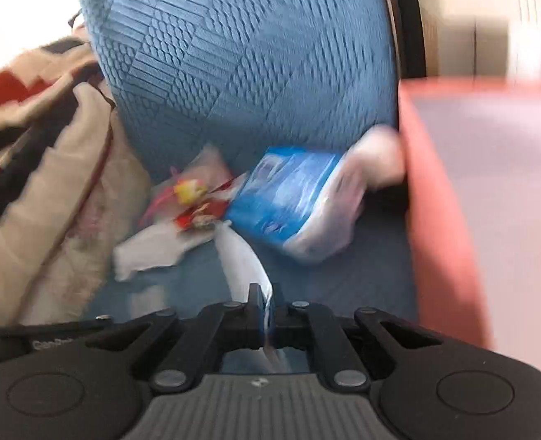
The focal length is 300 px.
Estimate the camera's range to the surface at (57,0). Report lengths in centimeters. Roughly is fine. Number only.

88

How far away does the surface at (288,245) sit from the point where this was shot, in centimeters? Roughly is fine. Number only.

25

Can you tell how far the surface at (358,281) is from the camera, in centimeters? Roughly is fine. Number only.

26

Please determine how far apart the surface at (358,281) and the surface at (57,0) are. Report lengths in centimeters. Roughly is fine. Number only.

164

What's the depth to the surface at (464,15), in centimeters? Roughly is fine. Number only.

21

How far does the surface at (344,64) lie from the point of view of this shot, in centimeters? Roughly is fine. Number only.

28

